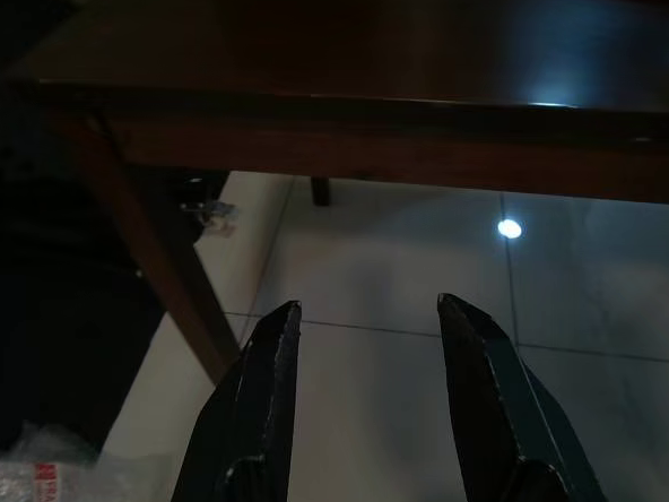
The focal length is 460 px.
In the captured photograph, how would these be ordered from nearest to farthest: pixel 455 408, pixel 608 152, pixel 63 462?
pixel 455 408, pixel 608 152, pixel 63 462

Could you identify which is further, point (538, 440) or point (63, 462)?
point (63, 462)

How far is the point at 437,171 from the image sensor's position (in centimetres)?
30.7

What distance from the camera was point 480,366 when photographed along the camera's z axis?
0.09m

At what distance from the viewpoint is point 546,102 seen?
0.26m

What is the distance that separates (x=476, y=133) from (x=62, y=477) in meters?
0.88

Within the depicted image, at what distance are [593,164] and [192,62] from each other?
0.26m

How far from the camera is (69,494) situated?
0.78 m

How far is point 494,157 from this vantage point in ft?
0.95

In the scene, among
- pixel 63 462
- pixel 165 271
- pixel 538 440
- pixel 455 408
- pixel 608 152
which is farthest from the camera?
pixel 63 462

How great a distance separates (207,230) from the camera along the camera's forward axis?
3.960ft

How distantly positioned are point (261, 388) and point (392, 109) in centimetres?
22.6

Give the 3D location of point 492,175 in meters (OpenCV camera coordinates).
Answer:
(0.102, -0.049, 0.304)

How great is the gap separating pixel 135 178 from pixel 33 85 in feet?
0.31

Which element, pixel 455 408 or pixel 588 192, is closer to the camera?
pixel 455 408

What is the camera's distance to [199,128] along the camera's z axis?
31.5 centimetres

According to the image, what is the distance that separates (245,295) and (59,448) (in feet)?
1.48

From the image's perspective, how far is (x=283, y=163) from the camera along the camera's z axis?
1.069 feet

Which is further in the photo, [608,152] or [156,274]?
[156,274]

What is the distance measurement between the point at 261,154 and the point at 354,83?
0.08m

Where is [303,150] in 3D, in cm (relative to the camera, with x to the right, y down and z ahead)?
(-2.1, -6.7, 31.3)

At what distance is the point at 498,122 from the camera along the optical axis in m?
0.27

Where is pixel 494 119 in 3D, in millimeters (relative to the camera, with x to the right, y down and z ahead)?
(91, -75, 267)
